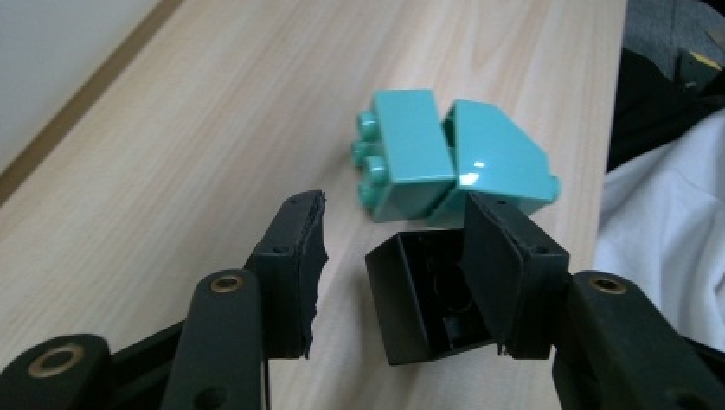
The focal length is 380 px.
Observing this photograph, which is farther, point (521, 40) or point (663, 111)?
point (663, 111)

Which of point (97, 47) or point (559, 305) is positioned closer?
point (559, 305)

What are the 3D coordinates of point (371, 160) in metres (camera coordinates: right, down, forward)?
(0.002, -0.013, 0.109)

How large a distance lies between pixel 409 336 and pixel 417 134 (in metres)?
0.057

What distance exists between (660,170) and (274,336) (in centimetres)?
21.7

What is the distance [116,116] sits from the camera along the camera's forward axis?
0.133 meters

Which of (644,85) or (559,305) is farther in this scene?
(644,85)

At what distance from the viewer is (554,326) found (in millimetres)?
67

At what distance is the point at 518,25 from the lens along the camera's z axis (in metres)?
0.183

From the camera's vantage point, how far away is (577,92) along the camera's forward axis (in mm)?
170

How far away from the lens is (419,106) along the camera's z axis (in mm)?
114

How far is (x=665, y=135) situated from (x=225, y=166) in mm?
266

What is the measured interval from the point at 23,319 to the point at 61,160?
0.167 feet

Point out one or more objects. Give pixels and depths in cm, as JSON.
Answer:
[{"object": "black block", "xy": [424, 300], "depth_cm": 9.6}]

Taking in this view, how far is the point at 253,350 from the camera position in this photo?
0.050 meters

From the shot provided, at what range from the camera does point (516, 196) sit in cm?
10.7

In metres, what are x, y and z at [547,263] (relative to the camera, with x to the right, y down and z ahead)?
(0.031, 0.010, 0.062)

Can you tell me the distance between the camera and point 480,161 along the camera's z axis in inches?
4.31
